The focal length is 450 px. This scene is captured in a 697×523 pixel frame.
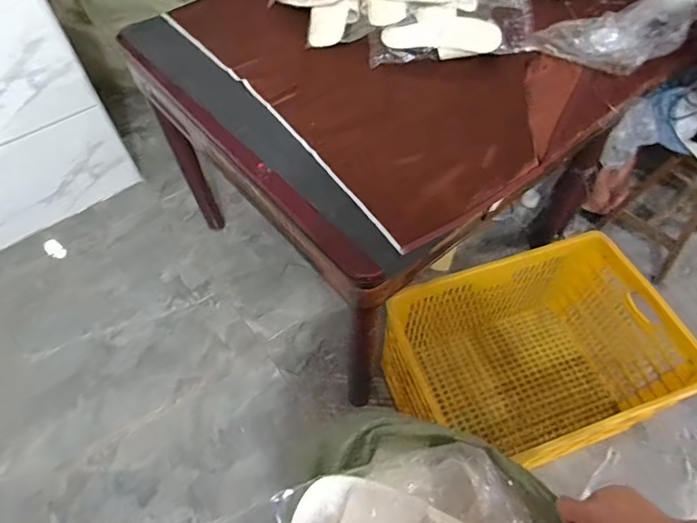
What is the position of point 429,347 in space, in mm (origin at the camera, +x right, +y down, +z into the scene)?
(265, 280, 1484)

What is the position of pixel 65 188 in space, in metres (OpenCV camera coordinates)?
(-1.138, -0.292, 1.826)

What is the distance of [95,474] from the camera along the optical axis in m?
1.30

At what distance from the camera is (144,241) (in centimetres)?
177.2

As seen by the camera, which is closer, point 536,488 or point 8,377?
point 536,488

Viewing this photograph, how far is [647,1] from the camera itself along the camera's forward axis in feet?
4.26

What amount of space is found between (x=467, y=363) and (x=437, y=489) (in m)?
0.98

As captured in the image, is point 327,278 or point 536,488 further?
point 327,278

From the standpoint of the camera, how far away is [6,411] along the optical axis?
1375mm

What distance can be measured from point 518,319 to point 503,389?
0.26m

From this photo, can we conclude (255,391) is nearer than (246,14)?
No

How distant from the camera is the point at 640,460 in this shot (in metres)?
1.36

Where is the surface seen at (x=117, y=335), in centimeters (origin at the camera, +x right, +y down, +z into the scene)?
(-79.4, 25.4, 155.8)

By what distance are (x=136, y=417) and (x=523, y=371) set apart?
1250 millimetres

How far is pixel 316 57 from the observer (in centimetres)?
114.7

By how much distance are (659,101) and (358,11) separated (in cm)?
96.9

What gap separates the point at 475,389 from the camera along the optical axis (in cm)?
146.3

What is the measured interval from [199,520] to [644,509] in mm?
1140

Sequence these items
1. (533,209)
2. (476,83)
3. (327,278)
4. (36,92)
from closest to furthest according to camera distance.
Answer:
(327,278), (476,83), (36,92), (533,209)

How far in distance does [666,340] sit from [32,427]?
1.82 metres

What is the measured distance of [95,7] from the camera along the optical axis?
208.8 centimetres

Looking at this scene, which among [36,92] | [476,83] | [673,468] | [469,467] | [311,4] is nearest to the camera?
[469,467]

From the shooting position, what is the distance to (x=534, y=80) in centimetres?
113.9
